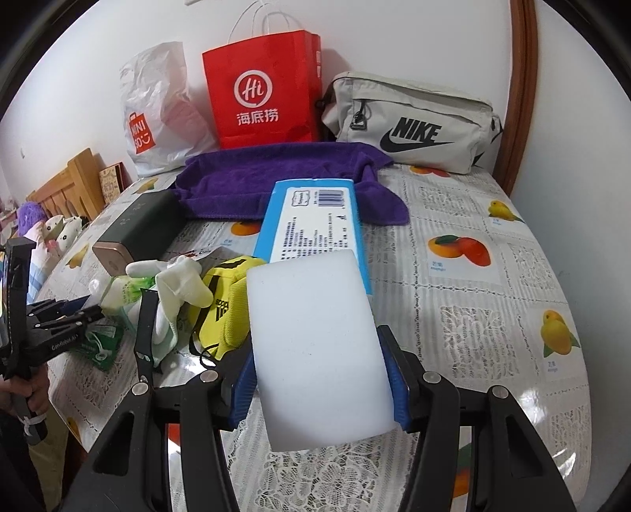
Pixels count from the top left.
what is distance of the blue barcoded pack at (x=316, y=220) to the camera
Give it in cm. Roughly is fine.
It's 21cm away.

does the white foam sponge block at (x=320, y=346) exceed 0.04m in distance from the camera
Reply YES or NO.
YES

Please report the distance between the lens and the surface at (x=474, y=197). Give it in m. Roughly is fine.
Close to 0.35m.

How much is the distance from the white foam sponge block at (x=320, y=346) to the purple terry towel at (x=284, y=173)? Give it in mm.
Roughly 362mm.

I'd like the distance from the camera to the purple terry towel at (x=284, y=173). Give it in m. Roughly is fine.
The purple terry towel at (x=284, y=173) sits about 0.39m away.

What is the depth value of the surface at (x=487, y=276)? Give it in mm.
227mm from the camera.

